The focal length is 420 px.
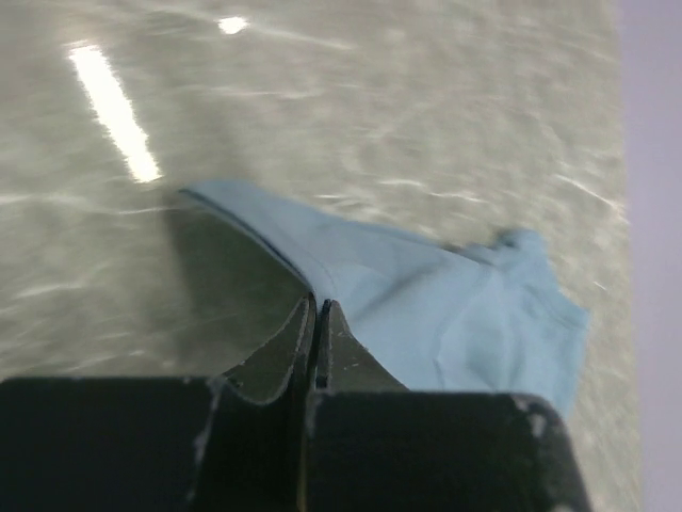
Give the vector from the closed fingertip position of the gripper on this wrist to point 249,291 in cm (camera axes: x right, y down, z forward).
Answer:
(-5.1, 0.3, 11.6)

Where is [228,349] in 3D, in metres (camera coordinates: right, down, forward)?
(-0.070, 0.057, 0.263)

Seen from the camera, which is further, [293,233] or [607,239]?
[607,239]

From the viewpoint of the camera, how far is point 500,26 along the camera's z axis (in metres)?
0.365

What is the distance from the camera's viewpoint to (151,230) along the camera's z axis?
22.6 cm

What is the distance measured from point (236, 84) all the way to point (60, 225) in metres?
0.121

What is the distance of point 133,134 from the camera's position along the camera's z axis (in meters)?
0.215

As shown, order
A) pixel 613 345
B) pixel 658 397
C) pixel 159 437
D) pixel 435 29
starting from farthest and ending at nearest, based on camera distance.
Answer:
pixel 658 397, pixel 613 345, pixel 435 29, pixel 159 437

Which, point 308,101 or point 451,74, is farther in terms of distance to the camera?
point 451,74

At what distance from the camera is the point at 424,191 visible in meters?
0.341

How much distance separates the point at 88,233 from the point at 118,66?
3.33 inches

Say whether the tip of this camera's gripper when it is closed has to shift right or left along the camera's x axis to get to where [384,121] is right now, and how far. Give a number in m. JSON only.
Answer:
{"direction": "right", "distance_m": 0.039}

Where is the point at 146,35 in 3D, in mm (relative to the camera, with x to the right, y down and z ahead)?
(-99, -114, 211)

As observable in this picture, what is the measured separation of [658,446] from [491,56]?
75.4 centimetres

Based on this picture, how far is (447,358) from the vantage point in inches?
14.51

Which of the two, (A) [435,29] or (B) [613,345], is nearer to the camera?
(A) [435,29]

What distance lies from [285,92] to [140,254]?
13.0cm

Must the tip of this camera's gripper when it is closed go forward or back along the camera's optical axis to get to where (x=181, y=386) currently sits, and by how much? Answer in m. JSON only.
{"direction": "back", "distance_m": 0.115}

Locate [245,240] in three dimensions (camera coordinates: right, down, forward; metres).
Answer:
(-0.058, -0.011, 0.259)

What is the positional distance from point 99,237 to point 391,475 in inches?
8.82

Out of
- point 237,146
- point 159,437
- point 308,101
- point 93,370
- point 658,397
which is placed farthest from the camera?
point 658,397

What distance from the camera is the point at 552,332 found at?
0.486 metres

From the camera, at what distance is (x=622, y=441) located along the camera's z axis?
697 mm

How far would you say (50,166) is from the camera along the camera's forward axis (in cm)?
19.6

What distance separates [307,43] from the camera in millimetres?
262

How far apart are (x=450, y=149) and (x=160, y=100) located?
0.230 meters

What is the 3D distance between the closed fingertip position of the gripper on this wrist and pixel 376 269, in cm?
16.1
